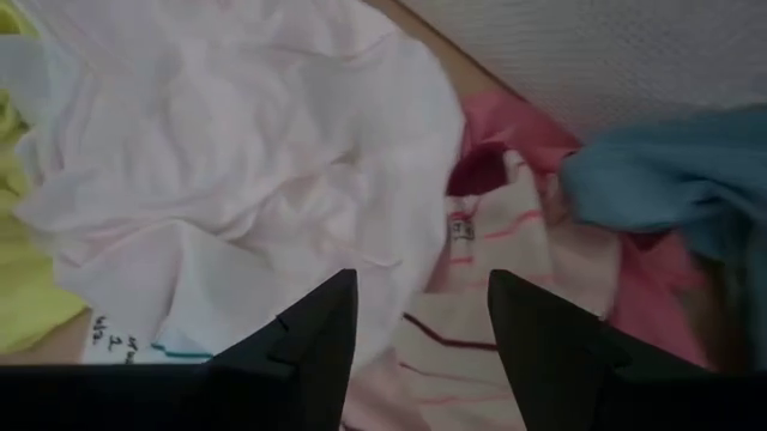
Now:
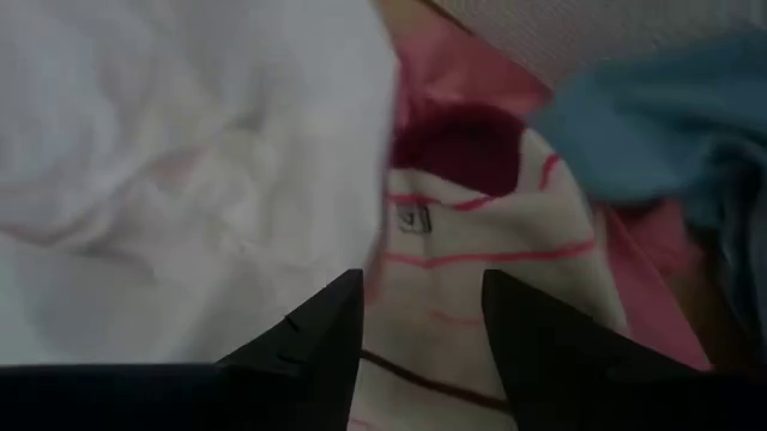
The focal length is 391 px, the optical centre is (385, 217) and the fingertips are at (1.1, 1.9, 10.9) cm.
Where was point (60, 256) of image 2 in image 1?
[223, 244]
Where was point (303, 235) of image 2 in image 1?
[386, 242]
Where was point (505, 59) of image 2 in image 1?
[547, 120]
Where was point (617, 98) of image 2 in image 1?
[628, 153]
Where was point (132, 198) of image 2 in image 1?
[269, 208]
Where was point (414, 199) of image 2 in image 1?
[461, 215]
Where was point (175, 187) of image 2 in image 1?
[299, 201]
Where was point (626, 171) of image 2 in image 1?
[632, 207]
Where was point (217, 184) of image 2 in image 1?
[326, 202]
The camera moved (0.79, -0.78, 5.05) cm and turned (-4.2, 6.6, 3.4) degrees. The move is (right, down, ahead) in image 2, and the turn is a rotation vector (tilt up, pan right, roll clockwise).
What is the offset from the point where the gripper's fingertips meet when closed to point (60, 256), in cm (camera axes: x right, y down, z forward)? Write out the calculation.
In image 1: (223, 244)
Lens distortion: small
With the camera's turn undone = (223, 244) rotated by (4.2, -6.6, -3.4) degrees = (169, 227)
Disparity in x = 169 - 60 = 109 px
Pixels from centre = 169 - 385 = -216 px
Depth = (focal length * move right - pixels from centre * move ahead) / disparity = (391 * 0.79 - (-216) * 5.05) / 109 = (308.89 - (-1090.8)) / 109 = 1399.69 / 109 = 12.8 cm
Right of the camera ≈ -10.8 cm
Down from the camera ≈ 1.3 cm
From the fingertips = (right, down, depth) - fingertips = (-10.8, 1.3, 12.8) - (1.1, 1.9, 10.9) = (-11.9, -0.6, 1.9) cm
Would the fingertips close on that exact spot? no
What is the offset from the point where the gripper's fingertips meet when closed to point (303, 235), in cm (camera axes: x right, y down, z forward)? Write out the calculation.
In image 1: (386, 242)
Lens distortion: small
With the camera's turn undone = (386, 242) rotated by (4.2, -6.6, -3.4) degrees = (341, 215)
Disparity in x = 341 - 303 = 38 px
Pixels from centre = 341 - 385 = -44 px
Depth = (focal length * move right - pixels from centre * move ahead) / disparity = (391 * 0.79 - (-44) * 5.05) / 38 = (308.89 - (-222.2)) / 38 = 531.09 / 38 = 14.0 cm
Right of the camera = (x - centre x) * depth / focal length = (303 - 385) * 14.0 / 391 = -2.9 cm
Down from the camera = (y - centre y) * depth / focal length = (235 - 217) * 14.0 / 391 = 0.6 cm
From the fingertips = (right, down, depth) - fingertips = (-2.9, 0.6, 14.0) - (1.1, 1.9, 10.9) = (-4.0, -1.3, 3.1) cm
Would the fingertips close on that exact spot? no
